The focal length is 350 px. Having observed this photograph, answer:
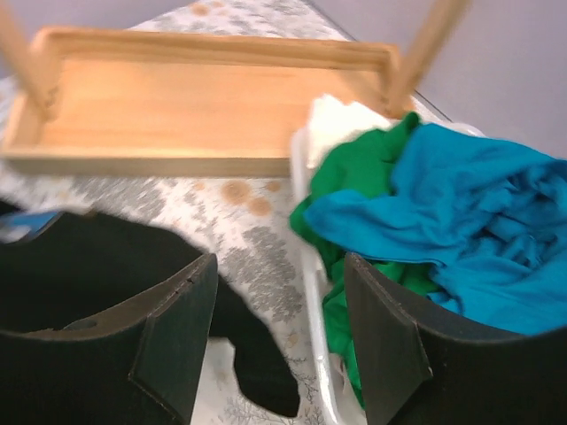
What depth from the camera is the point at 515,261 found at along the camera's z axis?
0.999ft

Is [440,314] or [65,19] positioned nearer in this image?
[440,314]

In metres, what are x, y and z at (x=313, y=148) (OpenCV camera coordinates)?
(0.035, -0.082, 0.420)

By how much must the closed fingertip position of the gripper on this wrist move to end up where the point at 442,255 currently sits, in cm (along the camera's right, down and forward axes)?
(13.7, 1.4, 14.7)

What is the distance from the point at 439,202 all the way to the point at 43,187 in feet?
1.621

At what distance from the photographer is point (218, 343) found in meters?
0.413

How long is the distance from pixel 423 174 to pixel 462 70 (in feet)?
1.124

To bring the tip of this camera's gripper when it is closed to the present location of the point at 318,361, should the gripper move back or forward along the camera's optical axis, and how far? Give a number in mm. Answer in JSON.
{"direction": "forward", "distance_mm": 169}

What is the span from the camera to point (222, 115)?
54.6 cm

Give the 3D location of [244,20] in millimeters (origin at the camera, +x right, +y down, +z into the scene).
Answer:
(-73, -369, 652)

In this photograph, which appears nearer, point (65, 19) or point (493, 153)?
point (493, 153)

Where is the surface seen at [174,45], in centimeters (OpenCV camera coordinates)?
(-17.4, -27.4, 55.3)

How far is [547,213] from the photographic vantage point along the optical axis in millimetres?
299

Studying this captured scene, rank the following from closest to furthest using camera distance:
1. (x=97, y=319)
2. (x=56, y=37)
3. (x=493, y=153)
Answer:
(x=97, y=319)
(x=493, y=153)
(x=56, y=37)

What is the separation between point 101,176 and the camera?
483mm

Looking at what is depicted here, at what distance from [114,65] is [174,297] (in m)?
0.594

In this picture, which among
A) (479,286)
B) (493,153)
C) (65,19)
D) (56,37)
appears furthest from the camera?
(65,19)

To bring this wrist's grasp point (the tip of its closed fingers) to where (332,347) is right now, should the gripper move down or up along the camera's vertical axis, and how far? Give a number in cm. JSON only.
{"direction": "down", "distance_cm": 10.4}

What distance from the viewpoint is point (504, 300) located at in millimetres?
273

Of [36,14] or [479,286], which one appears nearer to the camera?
[479,286]

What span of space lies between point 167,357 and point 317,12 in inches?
29.46

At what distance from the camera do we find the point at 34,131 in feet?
1.582

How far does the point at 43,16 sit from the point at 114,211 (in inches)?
14.10

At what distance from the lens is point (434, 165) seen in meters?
0.324

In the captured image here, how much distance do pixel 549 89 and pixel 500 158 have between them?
0.266 metres

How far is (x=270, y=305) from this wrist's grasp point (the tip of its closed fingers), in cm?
30.4

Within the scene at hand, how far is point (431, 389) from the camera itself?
61 mm
